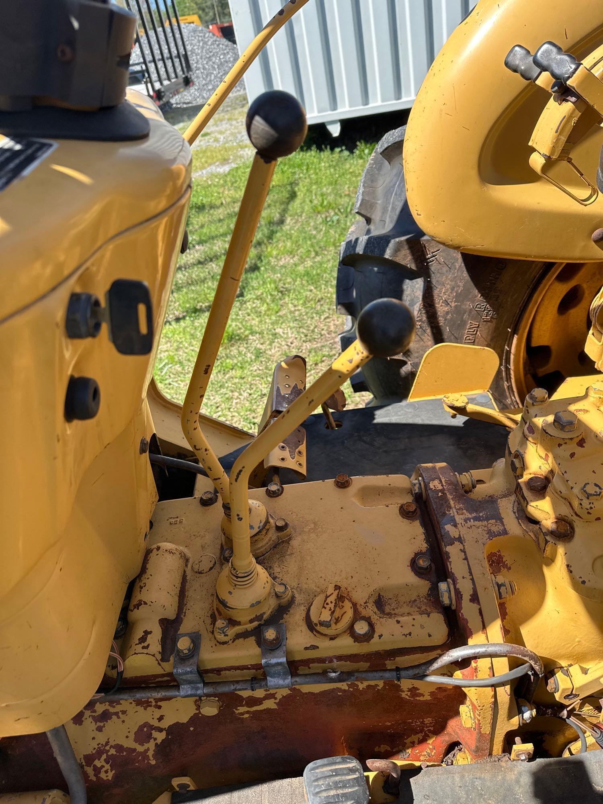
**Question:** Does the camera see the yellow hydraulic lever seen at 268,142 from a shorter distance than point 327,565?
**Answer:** yes

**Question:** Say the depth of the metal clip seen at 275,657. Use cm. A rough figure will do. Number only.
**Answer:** 83

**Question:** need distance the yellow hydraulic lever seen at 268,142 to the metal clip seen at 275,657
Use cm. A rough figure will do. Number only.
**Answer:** 42

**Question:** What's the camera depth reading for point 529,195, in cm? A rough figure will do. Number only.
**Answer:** 93

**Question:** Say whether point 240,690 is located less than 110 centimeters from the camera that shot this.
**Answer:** yes

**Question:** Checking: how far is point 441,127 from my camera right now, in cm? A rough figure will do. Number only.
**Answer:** 92

